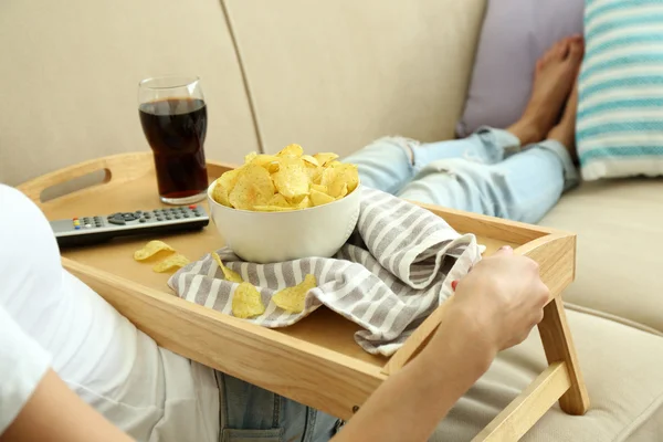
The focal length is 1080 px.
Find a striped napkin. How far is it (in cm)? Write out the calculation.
Position in the image: (356, 274)
Opposite edges: (177, 294), (480, 256)
Apparent span = √((480 − 177)² + (294 − 256)²) = 305 px
True span ≈ 31.8 cm
Depth = focal length × true span ÷ apparent span = 1080 × 31.8 ÷ 305 = 112.6 cm
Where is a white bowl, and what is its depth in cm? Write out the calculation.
Position in the image: (286, 229)
Opposite edges: (220, 233), (356, 224)
Apparent span = √((356 − 220)² + (233 − 224)²) = 136 px
True span ≈ 14.3 cm
Depth = focal length × true span ÷ apparent span = 1080 × 14.3 ÷ 136 = 113.6 cm
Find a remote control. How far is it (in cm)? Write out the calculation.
Position in the image: (127, 224)
Opposite edges: (55, 233), (207, 216)
Apparent span = √((207 − 55)² + (233 − 216)²) = 153 px
True span ≈ 18.4 cm
Depth = focal length × true span ÷ apparent span = 1080 × 18.4 ÷ 153 = 129.9 cm
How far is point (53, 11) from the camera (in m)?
1.53
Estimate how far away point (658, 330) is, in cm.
140.3
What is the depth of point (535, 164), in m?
1.85
